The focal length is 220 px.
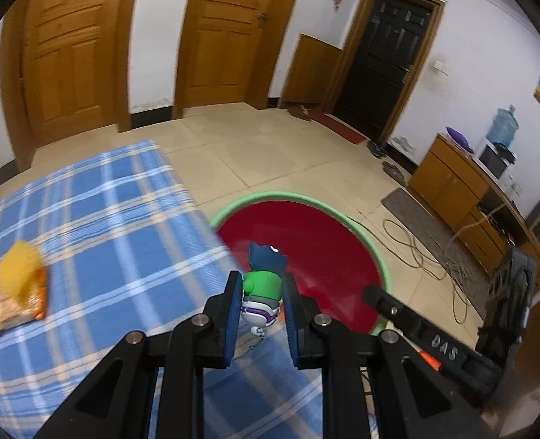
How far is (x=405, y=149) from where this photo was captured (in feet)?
6.434

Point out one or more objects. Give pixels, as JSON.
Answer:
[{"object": "orange snack packet", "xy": [17, 304]}]

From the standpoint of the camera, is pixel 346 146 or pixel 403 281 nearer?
pixel 403 281

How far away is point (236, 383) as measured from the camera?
0.132 metres

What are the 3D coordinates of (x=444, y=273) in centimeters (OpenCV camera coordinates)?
(114.5, 34.7, 108.4)

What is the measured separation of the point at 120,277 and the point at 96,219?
0.085m

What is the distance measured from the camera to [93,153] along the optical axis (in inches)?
42.02

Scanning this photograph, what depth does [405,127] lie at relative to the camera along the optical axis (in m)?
1.873

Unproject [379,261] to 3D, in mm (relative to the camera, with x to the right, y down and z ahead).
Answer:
(147, 56, 269)

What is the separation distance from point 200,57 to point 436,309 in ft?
7.999

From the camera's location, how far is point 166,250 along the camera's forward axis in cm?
19.6

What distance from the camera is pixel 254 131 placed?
167.3 centimetres

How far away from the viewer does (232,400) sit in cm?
12.2

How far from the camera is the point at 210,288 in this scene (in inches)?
7.19

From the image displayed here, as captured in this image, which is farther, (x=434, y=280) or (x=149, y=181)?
(x=434, y=280)

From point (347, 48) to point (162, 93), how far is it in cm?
211.4

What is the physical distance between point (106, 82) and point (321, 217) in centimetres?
177.9

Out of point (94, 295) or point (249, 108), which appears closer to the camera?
point (94, 295)
